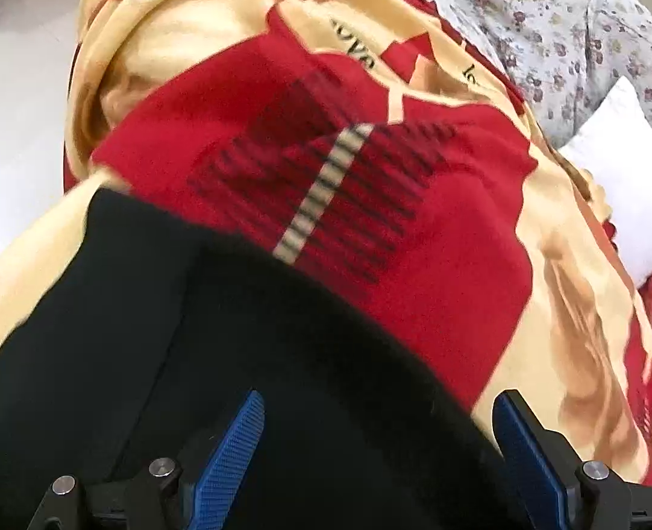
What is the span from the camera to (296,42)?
0.183 meters

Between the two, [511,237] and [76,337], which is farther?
[511,237]

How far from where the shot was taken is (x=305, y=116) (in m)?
0.168

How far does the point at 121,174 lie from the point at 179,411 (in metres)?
0.112

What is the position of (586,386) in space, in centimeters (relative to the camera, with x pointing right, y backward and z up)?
(16.9, -18.9, -7.7)

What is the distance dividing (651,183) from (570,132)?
0.195 m

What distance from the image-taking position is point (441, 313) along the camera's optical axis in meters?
0.184

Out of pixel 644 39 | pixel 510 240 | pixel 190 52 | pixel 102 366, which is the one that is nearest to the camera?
pixel 102 366

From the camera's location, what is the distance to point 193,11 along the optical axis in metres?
0.217

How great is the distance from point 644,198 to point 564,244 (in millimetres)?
476

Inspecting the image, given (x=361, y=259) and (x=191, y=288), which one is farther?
(x=361, y=259)

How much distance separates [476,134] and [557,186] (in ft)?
0.389

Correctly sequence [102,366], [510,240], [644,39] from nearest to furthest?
[102,366]
[510,240]
[644,39]

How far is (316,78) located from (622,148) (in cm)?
64.7

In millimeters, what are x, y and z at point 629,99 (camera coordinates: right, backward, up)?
(569, -491, 351)

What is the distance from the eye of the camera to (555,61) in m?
0.535

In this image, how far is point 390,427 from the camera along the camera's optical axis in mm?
137

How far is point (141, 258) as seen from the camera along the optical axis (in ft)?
0.466

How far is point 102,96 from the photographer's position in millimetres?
242

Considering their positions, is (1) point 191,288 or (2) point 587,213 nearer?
(1) point 191,288

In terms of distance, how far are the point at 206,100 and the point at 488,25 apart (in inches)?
26.33

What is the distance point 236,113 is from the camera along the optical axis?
174 mm

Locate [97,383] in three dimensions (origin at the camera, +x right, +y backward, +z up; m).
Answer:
(-0.089, -0.117, -0.041)
